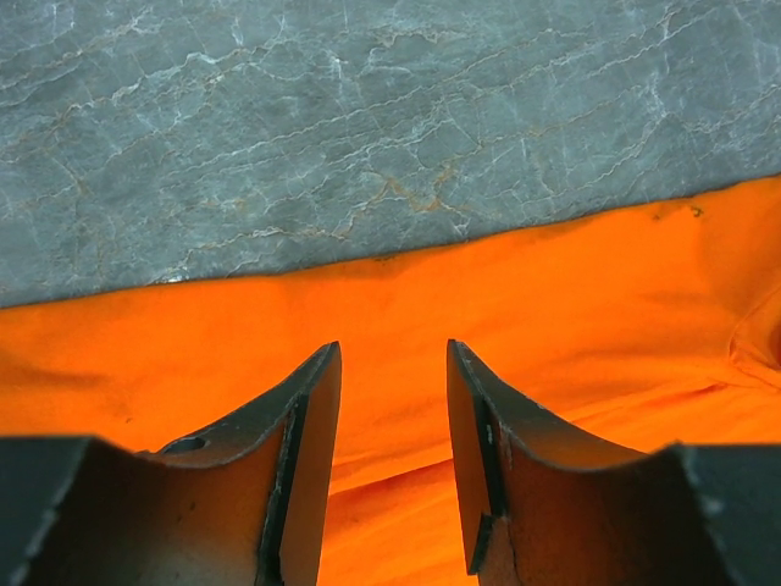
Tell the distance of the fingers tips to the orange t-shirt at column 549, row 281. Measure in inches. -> about 5.7 inches
